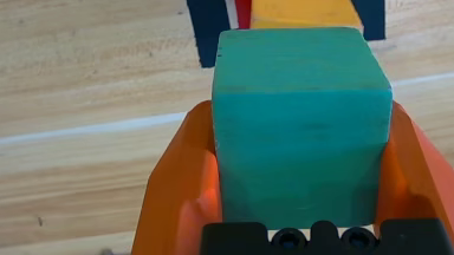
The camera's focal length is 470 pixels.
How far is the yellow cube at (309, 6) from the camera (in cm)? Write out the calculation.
Physical size ~ 3.9 cm
Edges: (252, 5), (354, 8)
Size in the image = sqrt((354 - 252)**2 + (8 - 5)**2) = 102 px
Distance = focal length * physical size / size in the image = 470 * 3.9 / 102 = 18.0 cm
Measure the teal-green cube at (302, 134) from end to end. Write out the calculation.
Physical size ~ 5.5 cm
Edges: (300, 28), (305, 226)
Size in the image = sqrt((305 - 300)**2 + (226 - 28)**2) = 198 px
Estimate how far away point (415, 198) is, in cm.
9.7
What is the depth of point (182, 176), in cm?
10.5
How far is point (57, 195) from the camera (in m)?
0.306
